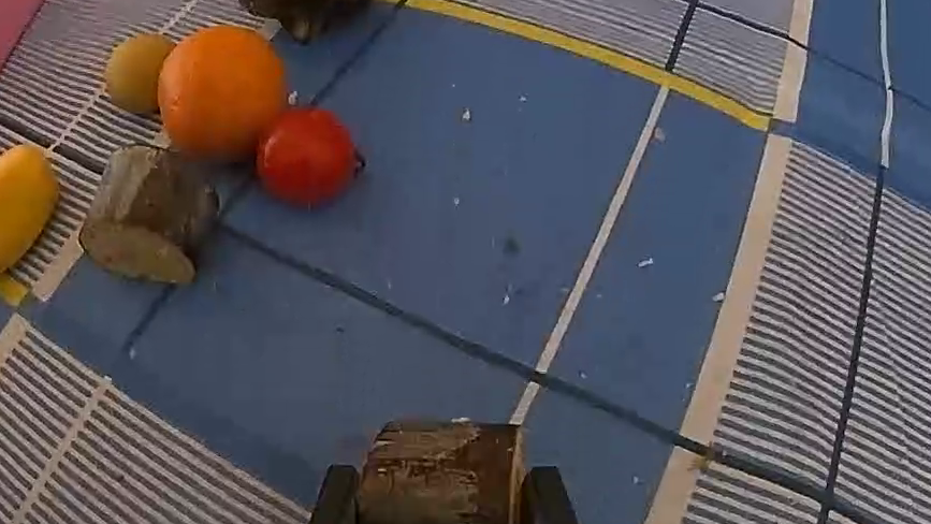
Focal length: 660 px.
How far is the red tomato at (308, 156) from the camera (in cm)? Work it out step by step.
Real size ~ 2.6 cm
Endpoints: (276, 197), (338, 120)
Size in pixels = sqrt((338 - 276)**2 + (197 - 120)**2) = 99 px
Distance = focal length * real size / size in pixels = 660 * 2.6 / 99 = 17.3 cm
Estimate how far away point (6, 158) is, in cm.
16.4
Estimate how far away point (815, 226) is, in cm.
17.0
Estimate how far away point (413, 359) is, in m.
0.158
